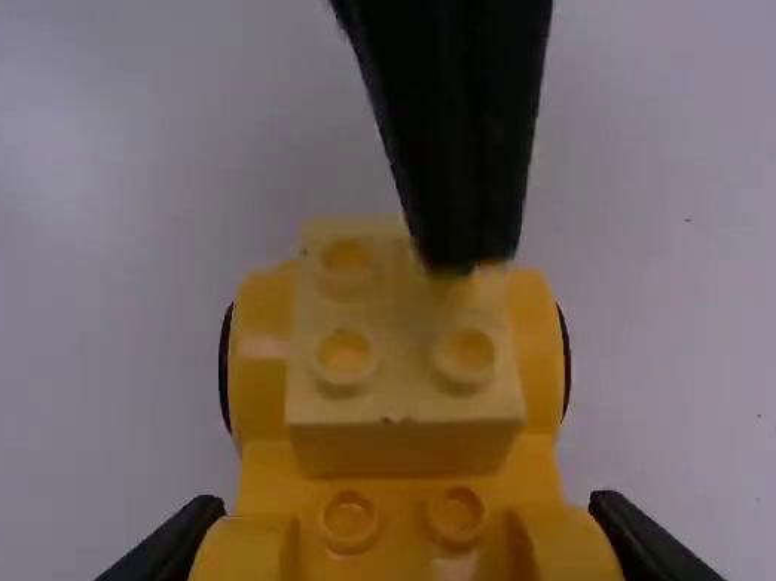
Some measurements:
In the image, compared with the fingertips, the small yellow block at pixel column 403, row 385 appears higher.
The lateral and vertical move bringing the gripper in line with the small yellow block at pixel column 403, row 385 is 2 millimetres left and 29 millimetres up.
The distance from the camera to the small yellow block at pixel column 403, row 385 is 80 millimetres.
